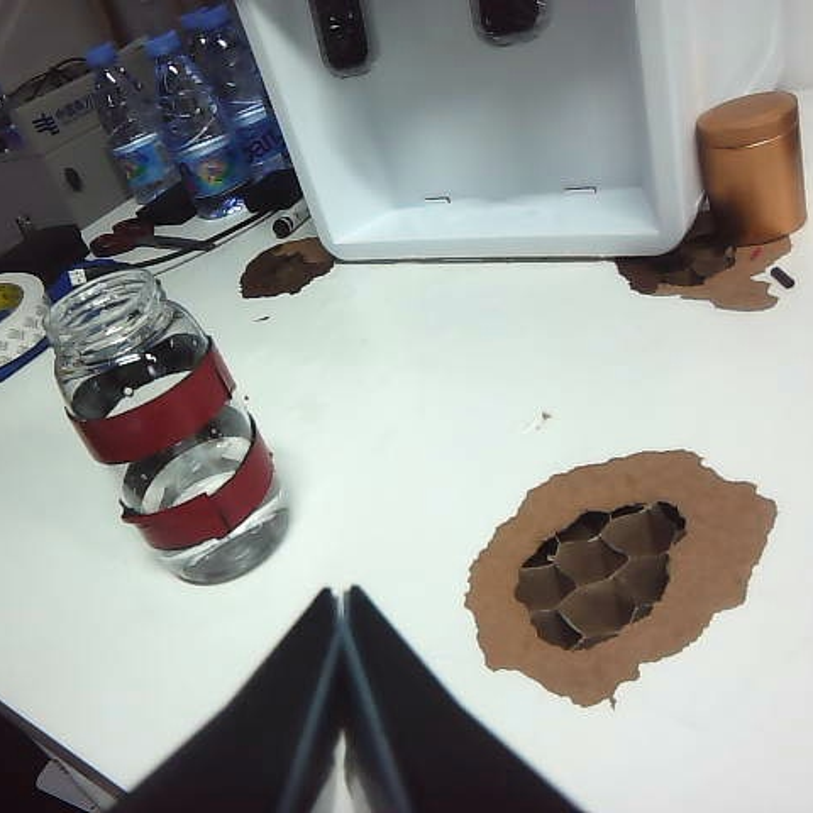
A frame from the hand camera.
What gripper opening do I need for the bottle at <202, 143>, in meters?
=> I'd estimate 0.056 meters.
